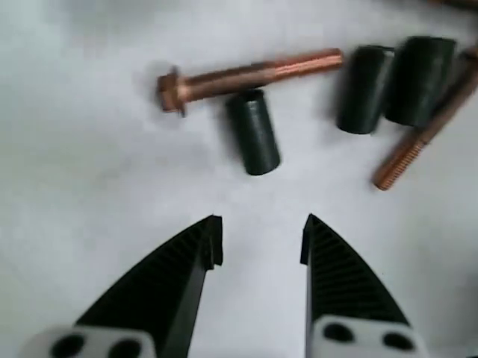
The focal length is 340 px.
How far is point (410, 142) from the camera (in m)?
0.156
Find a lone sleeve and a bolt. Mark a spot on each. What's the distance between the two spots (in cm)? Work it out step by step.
Lone sleeve: pixel (254, 133), depth ≈ 14.3 cm
Bolt: pixel (246, 75), depth ≈ 13.4 cm
Offset across the image ≈ 2.2 cm
Depth offset = 14.3 - 13.4 = 0.9 cm
Straight-line distance = √(offset across the image² + depth offset²) = √(2.2² + 0.9²) = 2.4 cm
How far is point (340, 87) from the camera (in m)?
0.151
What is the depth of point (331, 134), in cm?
16.1
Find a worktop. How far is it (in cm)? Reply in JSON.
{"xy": [89, 171], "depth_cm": 16.7}
